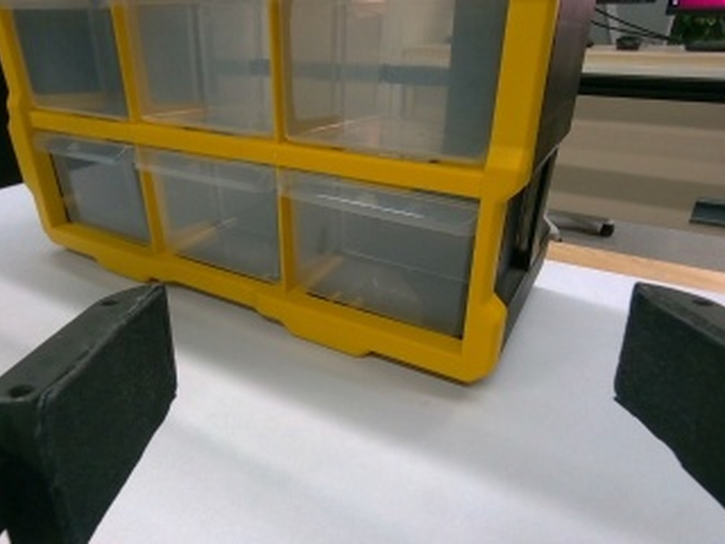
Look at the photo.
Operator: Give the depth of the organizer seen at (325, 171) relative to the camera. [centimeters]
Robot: 26.1
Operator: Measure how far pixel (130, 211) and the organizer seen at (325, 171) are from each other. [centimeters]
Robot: 19.5
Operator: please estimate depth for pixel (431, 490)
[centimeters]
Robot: 21.0
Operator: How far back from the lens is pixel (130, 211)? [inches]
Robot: 14.7
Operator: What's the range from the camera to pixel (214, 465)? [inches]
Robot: 8.7
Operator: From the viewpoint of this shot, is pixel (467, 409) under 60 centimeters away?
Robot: yes
